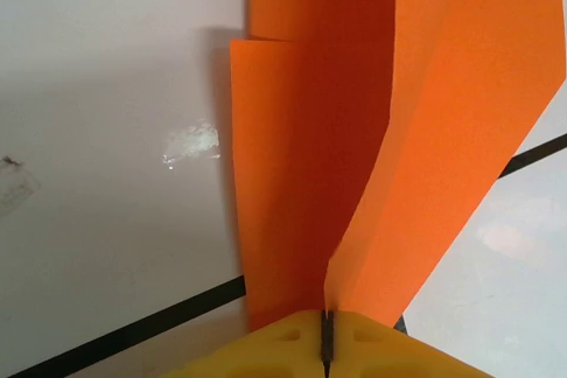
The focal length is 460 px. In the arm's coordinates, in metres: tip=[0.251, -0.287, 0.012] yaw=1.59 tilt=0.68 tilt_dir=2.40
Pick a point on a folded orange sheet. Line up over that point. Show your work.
Folded orange sheet: at (417, 118)
Spot straight below the gripper: (316, 327)
Gap right in the image: about 0.025 m
Gap up in the image: about 0.046 m
Image right, in the arm's axes = (cos(yaw), sin(yaw)) = (cos(1.59), sin(1.59)) = (-0.019, 1.000)
Image up, in the arm's axes = (-sin(yaw), cos(yaw)) = (-1.000, -0.019)
Move = gap right * image right + gap up * image up = 0.025 * (-0.019, 1.000) + 0.046 * (-1.000, -0.019) = (-0.046, 0.024) m
New position = tip + move = (0.251, -0.287) + (-0.046, 0.024) = (0.205, -0.263) m
Distance to move = sqrt((-0.046)^2 + 0.024^2) = 0.052 m
Lined up before moving (within 0.02 m)? 0.052 >= 0.02, so no
